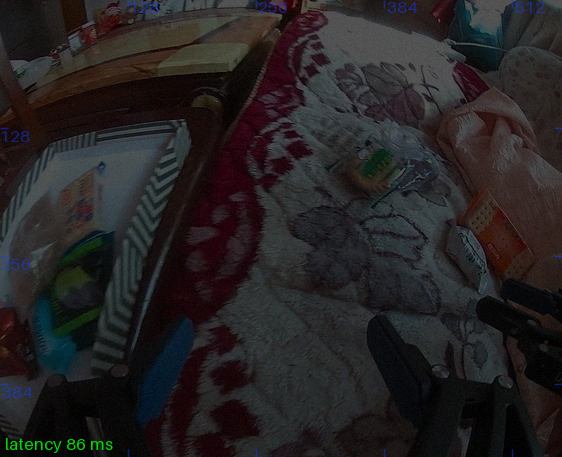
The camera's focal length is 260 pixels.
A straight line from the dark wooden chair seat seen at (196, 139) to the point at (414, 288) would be 27 cm long.
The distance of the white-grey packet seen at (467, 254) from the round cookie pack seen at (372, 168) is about 13 cm.
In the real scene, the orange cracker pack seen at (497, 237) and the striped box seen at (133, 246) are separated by 37 cm, point to point.
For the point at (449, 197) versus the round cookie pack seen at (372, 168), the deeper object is the point at (449, 197).
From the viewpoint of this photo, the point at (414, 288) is 18 cm away.
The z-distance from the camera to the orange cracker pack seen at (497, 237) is 22 cm.
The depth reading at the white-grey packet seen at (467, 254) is 20 cm.
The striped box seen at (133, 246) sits 16 cm from the camera.
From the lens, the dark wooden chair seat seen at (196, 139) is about 28 cm away.
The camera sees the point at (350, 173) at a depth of 24 cm.
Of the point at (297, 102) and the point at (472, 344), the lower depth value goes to the point at (472, 344).
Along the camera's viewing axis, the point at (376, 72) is 37 cm out.
